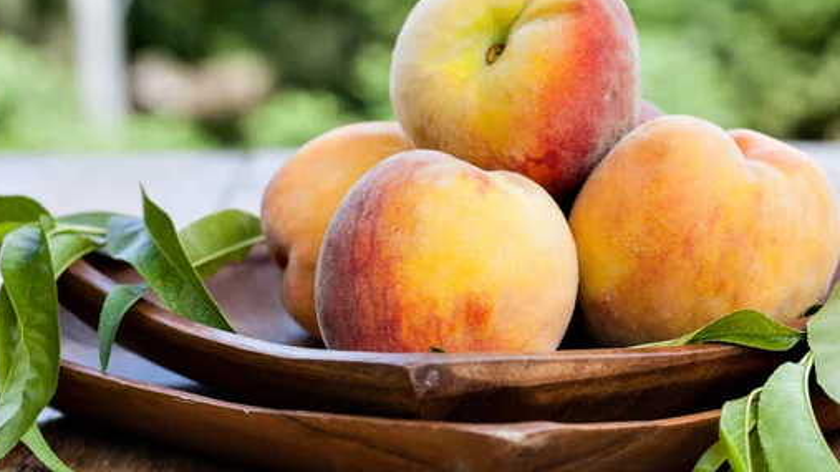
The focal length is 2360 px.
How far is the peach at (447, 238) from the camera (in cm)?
62.6
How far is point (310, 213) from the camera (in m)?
0.701
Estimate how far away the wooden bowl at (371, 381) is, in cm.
59.6
